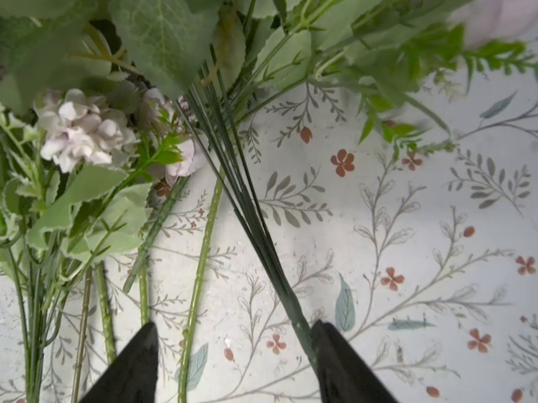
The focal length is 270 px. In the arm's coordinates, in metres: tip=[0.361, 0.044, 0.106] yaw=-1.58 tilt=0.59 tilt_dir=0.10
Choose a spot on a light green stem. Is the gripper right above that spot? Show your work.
Light green stem: pixel (197, 283)
Spot straight below the gripper: (245, 278)
Error right in the image ≈ -0.031 m
Error up in the image ≈ -0.001 m
Image right, in the arm's axes = (cos(yaw), sin(yaw)) = (cos(-1.58), sin(-1.58)) = (-0.009, -1.000)
Image up, in the arm's axes = (-sin(yaw), cos(yaw)) = (1.000, -0.009)
Move = error right × image right + error up × image up = -0.031 × (-0.009, -1.000) + (-0.001) × (1.000, -0.009) = (-0.001, 0.031) m
Target = tip + move = (0.361, 0.044) + (-0.001, 0.031) = (0.360, 0.075) m
Distance to move = √((-0.001)² + 0.031²) = 0.031 m
Lined up (within 0.02 m)? 0.031 ≥ 0.02, so no
